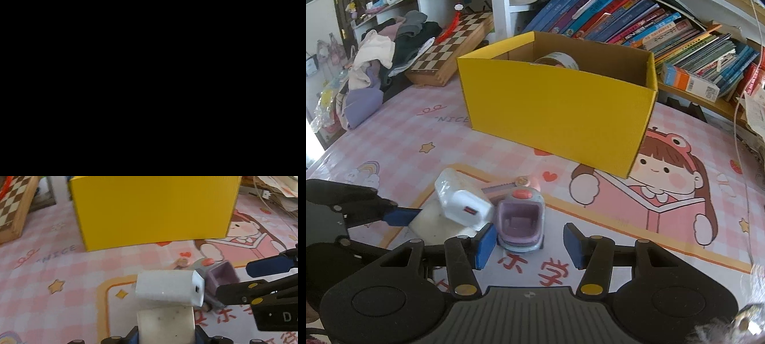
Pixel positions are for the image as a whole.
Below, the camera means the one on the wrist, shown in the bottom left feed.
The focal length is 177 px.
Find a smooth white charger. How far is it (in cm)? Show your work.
Pixel: (169, 288)
Edge pixels: (169, 304), (170, 270)
Size in the image = sqrt((170 - 169)^2 + (304 - 270)^2) = 34 px
Real size ≈ 2.8 cm
Distance = focal length * real size / size in the image = 177 * 2.8 / 34 = 14.6 cm
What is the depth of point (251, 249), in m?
0.281
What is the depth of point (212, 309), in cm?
19.4
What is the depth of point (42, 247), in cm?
26.1
